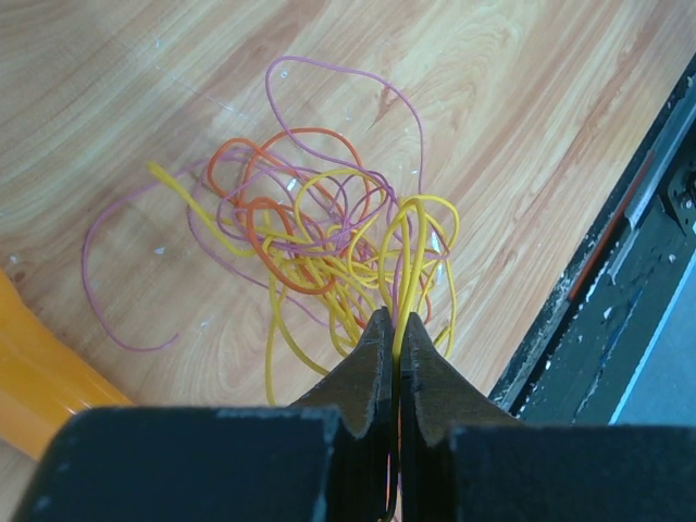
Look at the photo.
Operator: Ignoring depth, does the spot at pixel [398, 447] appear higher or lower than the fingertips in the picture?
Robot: lower
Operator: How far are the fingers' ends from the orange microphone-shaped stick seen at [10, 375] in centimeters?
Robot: about 13.2 cm
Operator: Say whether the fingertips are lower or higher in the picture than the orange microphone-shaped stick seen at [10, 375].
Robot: higher
